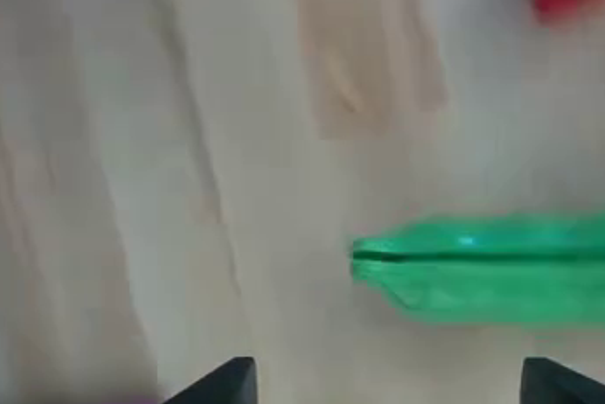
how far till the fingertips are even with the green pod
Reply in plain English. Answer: Moving straight along its axis, the tool tip reaches the level of the green pod after 4.4cm.
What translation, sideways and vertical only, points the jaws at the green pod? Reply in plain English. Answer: To point right at the green pod, I need to shift 3.7cm to the right and 0.8cm up.
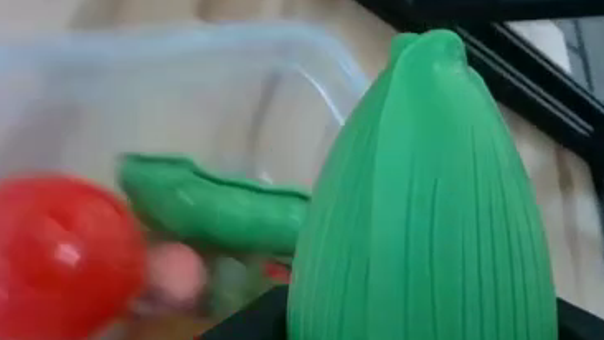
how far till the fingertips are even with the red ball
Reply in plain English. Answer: Moving straight along its axis, the tool tip reaches the level of the red ball after 5.1cm.
